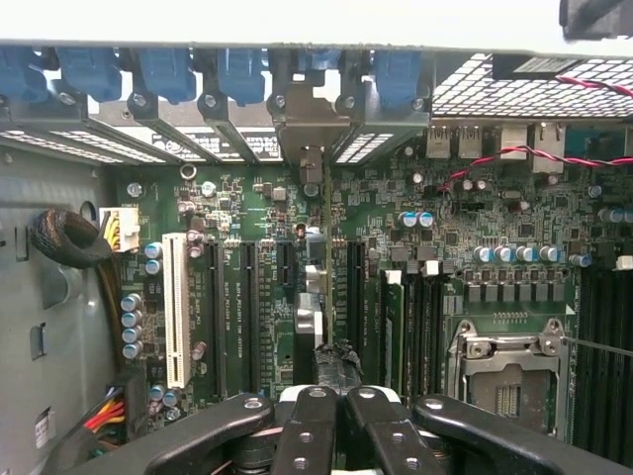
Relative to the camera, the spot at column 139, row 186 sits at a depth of 9 in.
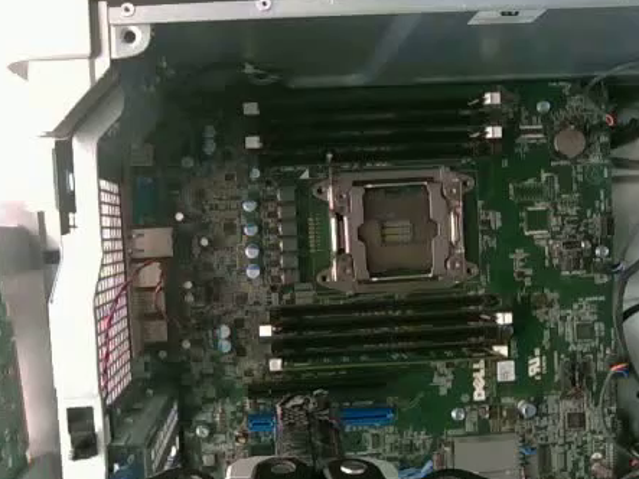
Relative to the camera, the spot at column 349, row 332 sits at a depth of 14 in.
